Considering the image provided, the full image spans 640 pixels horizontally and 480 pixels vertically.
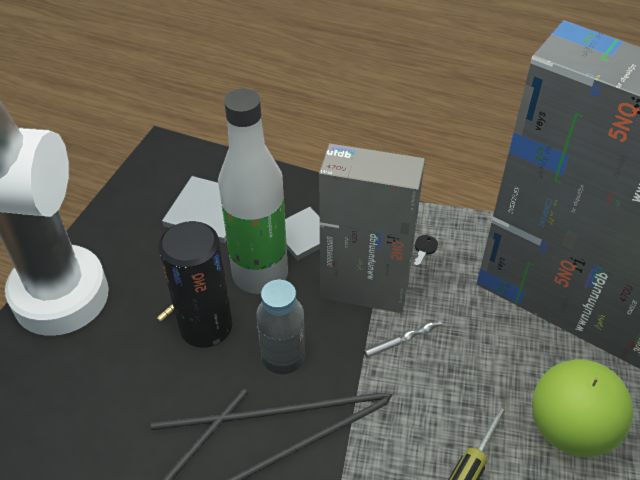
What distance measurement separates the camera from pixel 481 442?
0.672m

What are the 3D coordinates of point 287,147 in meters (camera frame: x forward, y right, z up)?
(2.175, -0.093, 0.264)

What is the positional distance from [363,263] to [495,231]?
0.130 m

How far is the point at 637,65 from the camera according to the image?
573 mm

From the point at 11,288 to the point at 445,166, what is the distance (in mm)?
1533

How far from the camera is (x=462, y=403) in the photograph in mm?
710

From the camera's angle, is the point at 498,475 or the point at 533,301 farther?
the point at 533,301

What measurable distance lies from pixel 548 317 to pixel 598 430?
0.161m

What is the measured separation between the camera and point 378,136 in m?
2.203

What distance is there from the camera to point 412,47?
248.6 centimetres

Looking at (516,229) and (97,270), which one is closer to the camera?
(516,229)

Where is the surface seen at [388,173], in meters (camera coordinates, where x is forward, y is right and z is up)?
(0.653, 0.059, 0.057)

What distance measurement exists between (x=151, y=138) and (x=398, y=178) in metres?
0.420

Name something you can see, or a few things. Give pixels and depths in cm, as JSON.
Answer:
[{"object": "key", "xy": [425, 247], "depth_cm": 83.0}, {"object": "can", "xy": [196, 282], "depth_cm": 67.0}]

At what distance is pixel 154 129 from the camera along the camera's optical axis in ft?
3.168

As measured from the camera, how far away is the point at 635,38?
2512mm

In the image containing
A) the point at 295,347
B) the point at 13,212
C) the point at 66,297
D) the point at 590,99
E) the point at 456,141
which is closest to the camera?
the point at 590,99

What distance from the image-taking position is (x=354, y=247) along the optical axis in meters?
0.717
